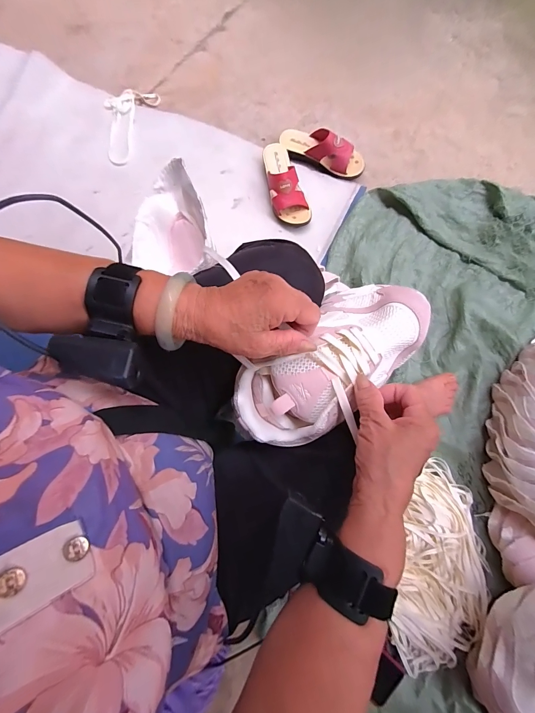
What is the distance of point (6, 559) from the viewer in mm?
171

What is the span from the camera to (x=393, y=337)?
324mm

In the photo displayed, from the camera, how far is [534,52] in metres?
0.885

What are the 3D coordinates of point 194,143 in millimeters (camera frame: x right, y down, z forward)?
(-196, -576, 895)

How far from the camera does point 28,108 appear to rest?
100.3 centimetres

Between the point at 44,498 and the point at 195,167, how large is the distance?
90.9 centimetres

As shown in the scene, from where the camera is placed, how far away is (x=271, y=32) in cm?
96.4

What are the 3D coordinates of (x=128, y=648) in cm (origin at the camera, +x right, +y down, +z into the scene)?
(-7.7, 16.3, 18.7)

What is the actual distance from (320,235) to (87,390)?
2.300 ft

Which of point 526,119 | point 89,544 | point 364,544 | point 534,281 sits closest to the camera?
point 89,544

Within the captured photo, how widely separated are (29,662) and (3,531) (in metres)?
0.061

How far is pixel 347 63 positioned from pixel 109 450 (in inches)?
45.33

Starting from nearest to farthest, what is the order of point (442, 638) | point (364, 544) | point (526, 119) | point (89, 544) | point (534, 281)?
point (89, 544)
point (364, 544)
point (442, 638)
point (534, 281)
point (526, 119)

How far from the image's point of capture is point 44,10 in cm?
102.8

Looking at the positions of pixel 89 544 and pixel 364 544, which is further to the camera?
pixel 364 544

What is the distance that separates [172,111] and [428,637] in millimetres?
1388

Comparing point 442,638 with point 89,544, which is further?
point 442,638

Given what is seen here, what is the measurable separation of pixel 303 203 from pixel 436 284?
1.251 ft

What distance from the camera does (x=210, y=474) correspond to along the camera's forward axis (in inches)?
13.80

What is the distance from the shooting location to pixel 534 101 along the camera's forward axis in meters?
0.862

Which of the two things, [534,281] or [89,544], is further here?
[534,281]

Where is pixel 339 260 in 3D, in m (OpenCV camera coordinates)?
(0.176, -0.234, 0.792)

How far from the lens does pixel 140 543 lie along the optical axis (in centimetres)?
23.0
